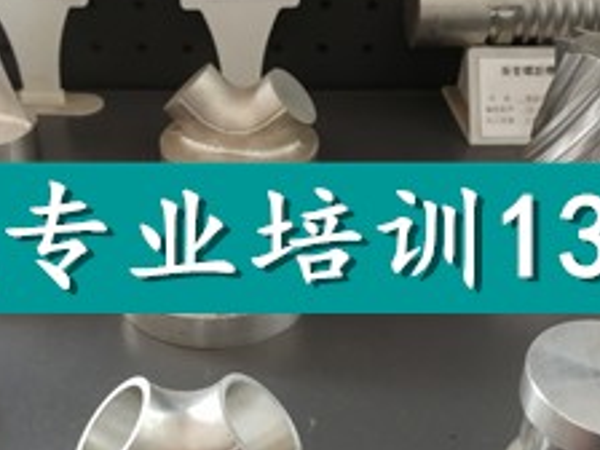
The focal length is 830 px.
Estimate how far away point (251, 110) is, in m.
0.35
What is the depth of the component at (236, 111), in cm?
38.2
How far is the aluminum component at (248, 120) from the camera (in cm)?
38.2
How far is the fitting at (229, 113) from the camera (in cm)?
38.2
